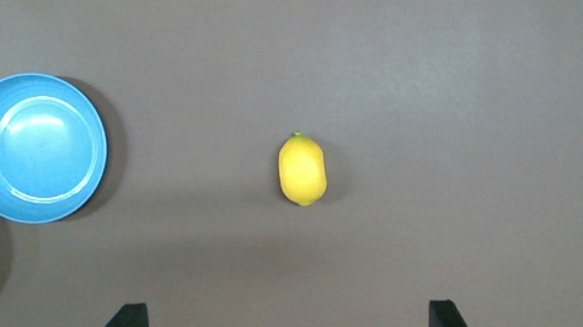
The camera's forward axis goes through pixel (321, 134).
Q1. In the camera's frame, with x right, y down, z forward, what is the (x, y, z) position of the lemon in cm?
A1. (-2.6, 3.1, 58.3)

